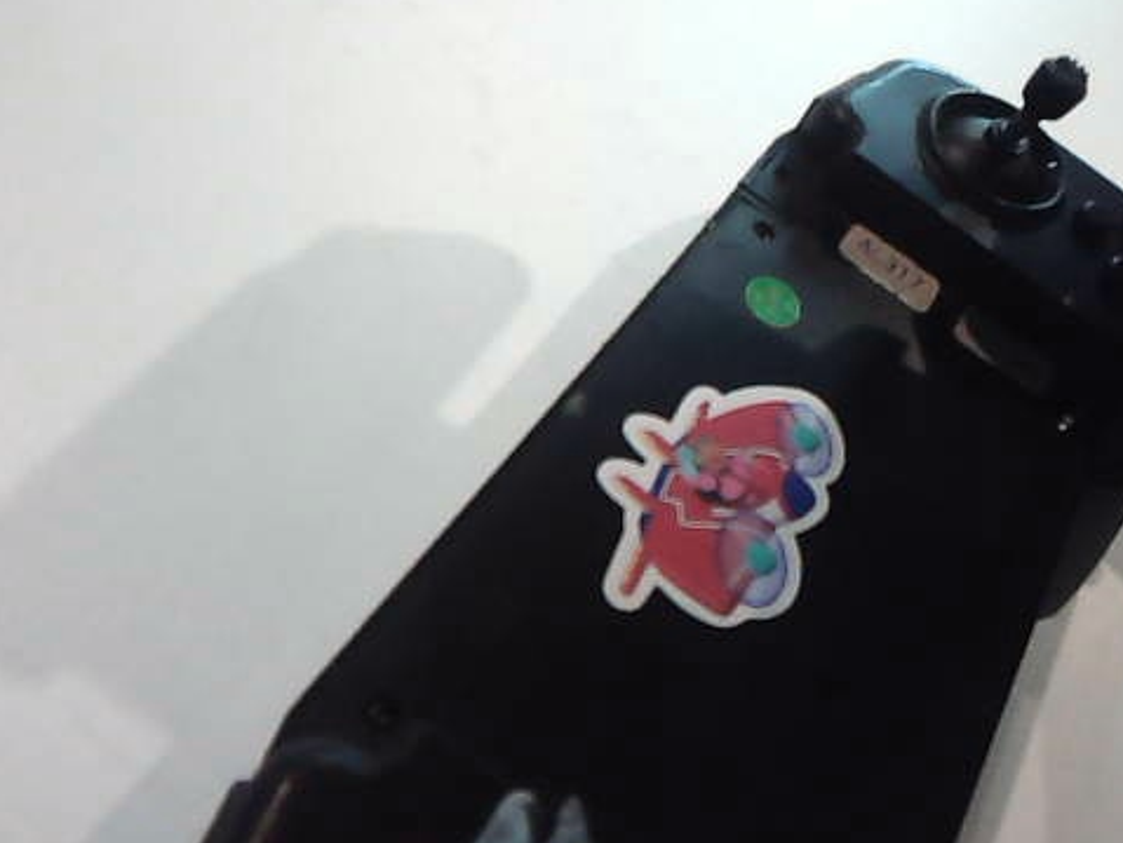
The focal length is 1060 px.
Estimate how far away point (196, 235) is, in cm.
18.1
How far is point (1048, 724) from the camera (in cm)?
19.5
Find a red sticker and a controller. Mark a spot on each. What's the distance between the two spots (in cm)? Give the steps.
Red sticker: pixel (731, 477), depth: about 15.7 cm
Controller: pixel (727, 616), depth: about 14.5 cm
Offset in the image plane: about 1.8 cm
Depth offset = 15.7 - 14.5 = 1.2 cm
Distance = sqrt(offset in the image plane^2 + depth offset^2) = sqrt(1.8^2 + 1.2^2) = 2.2 cm
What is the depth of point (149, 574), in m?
0.153
